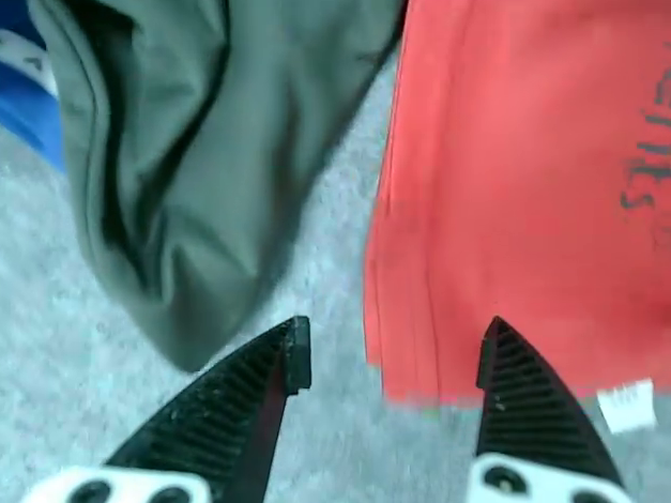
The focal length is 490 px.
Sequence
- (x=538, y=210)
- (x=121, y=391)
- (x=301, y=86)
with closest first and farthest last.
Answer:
(x=301, y=86)
(x=538, y=210)
(x=121, y=391)

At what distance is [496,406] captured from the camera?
0.093 metres

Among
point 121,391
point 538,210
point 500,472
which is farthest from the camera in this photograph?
point 121,391

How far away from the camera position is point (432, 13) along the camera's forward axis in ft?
0.474

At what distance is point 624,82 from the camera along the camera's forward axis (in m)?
0.155

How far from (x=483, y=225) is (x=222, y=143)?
0.302ft

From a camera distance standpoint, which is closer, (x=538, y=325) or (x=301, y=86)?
(x=301, y=86)

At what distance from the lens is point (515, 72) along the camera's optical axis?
0.505ft

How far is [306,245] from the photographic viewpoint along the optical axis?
17.3 cm

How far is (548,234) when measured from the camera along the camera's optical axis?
17.1 cm

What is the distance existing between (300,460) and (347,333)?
6.1cm

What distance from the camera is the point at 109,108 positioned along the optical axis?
141 mm

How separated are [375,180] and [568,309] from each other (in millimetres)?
85

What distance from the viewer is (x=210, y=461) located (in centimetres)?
8.1

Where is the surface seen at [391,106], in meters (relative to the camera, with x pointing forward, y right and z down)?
(0.158, 0.018, -0.047)

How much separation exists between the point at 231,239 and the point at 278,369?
5.7cm

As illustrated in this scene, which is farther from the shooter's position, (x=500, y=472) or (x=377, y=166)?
(x=377, y=166)

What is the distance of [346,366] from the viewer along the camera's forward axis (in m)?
0.188

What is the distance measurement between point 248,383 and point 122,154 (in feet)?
0.279

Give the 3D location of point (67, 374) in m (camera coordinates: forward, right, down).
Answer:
(0.189, -0.104, 0.048)

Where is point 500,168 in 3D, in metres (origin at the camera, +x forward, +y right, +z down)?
(0.164, 0.055, -0.028)

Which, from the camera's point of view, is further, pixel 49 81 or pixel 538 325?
pixel 538 325
